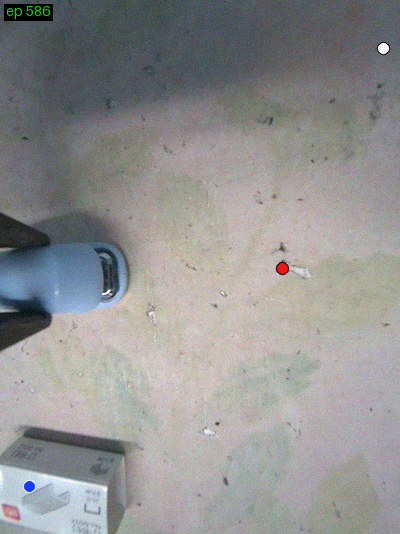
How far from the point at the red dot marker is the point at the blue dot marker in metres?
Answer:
0.140 m
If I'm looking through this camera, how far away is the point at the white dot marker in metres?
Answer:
0.096 m
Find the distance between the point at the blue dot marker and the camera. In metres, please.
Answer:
0.112 m
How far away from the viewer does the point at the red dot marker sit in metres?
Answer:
0.105 m
